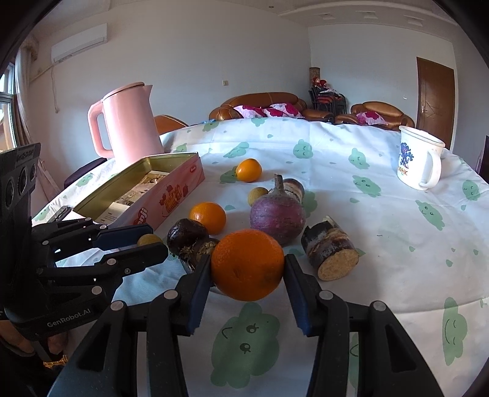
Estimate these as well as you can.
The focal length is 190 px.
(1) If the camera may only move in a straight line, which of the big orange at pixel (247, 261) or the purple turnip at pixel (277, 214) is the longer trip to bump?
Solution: the purple turnip
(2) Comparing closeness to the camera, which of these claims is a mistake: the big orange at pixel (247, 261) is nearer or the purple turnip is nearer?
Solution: the purple turnip is nearer
